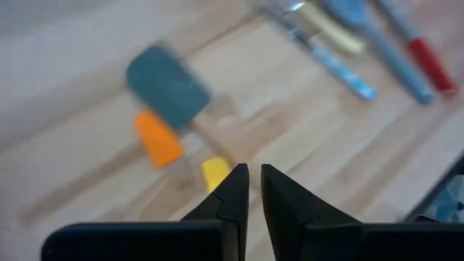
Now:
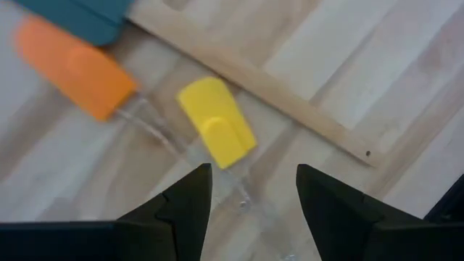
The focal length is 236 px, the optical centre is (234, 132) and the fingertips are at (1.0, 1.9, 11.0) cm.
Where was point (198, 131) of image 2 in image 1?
[207, 186]
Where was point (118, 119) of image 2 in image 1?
[166, 169]
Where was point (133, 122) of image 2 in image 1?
[173, 172]
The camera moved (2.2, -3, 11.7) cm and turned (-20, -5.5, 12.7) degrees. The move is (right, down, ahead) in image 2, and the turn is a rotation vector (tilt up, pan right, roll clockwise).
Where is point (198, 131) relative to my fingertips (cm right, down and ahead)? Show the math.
Match in image 1: (207, 186)
Lens distortion: small
With the camera's turn undone = (207, 186) rotated by (20, 5.5, -12.7) degrees = (233, 105)
Parallax in x = 233 - 198 = 35 px
Pixels from centre = 233 - 234 = -1 px
Depth = (focal length * move right - pixels from centre * move ahead) / parallax = (236 * 2.2 - (-1) * 11.7) / 35 = (519.2 - (-11.7)) / 35 = 530.9 / 35 = 15.2 cm
Right of the camera = (x - centre x) * depth / focal length = (198 - 234) * 15.2 / 236 = -2.3 cm
Down from the camera = (y - centre y) * depth / focal length = (131 - 132) * 15.2 / 236 = -0.1 cm
From the fingertips = (right, down, depth) - fingertips = (-2.3, -0.1, 15.2) - (1.0, 1.9, 11.0) = (-3.3, -2.0, 4.2) cm
If I closed now, would that point be between the fingertips? no
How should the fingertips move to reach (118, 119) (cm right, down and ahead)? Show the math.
Match in image 1: (166, 169)
Lens distortion: small
With the camera's turn undone = (166, 169) rotated by (20, 5.5, -12.7) degrees = (191, 98)
Parallax in x = 191 - 118 = 73 px
Pixels from centre = 191 - 234 = -43 px
Depth = (focal length * move right - pixels from centre * move ahead) / parallax = (236 * 2.2 - (-43) * 11.7) / 73 = (519.2 - (-503.1)) / 73 = 1022.3 / 73 = 14.0 cm
Right of the camera = (x - centre x) * depth / focal length = (118 - 234) * 14.0 / 236 = -6.9 cm
Down from the camera = (y - centre y) * depth / focal length = (119 - 132) * 14.0 / 236 = -0.8 cm
From the fingertips = (right, down, depth) - fingertips = (-6.9, -0.8, 14.0) - (1.0, 1.9, 11.0) = (-7.9, -2.7, 3.0) cm
If I closed now, would that point be between the fingertips? no
